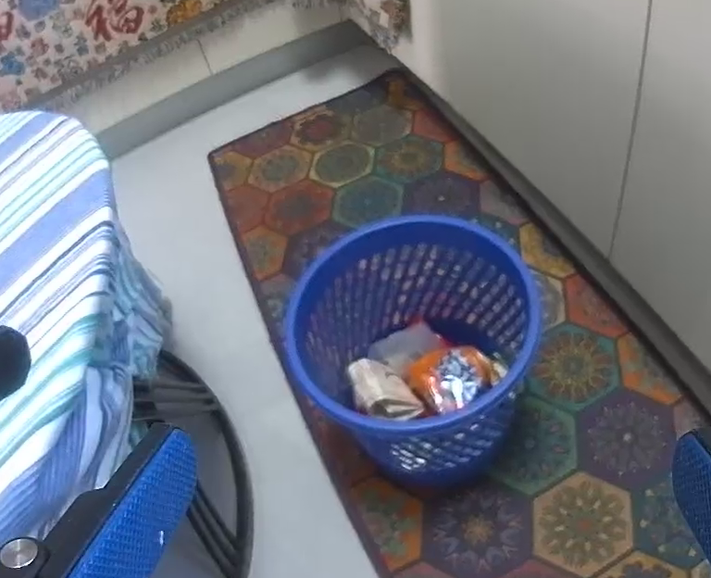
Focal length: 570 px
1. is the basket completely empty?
no, there are some wrappers and other bits of trash in it.
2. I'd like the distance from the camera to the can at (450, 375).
65.8 cm.
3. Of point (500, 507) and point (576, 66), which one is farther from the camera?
Point (500, 507).
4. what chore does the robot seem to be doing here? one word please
cleaning
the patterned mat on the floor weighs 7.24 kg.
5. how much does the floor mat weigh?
the floor mat weighs 7.24 kg.
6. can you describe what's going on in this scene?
a blue plastic basket with some trash in it sits on a colorful hexagon-patterned mat next to white cabinets. to the left there's something covered in a blue and white striped cloth, with a dark round metal base below it. blue gripper fingers show at the bottom corners.
